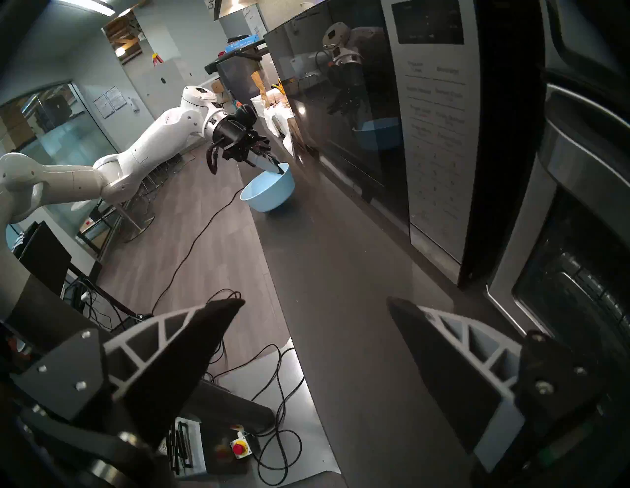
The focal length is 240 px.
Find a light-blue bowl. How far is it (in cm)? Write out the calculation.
Position in the image: (270, 189)
Edges: (248, 204), (291, 174)
Size in the image = √((291 - 248)² + (204 - 174)²) = 52 px
Actual size ≈ 10.7 cm
Depth = focal length × actual size / size in the image = 240 × 10.7 / 52 = 49.4 cm
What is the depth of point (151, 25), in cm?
323.2
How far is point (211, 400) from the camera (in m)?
0.63
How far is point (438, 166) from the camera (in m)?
0.20
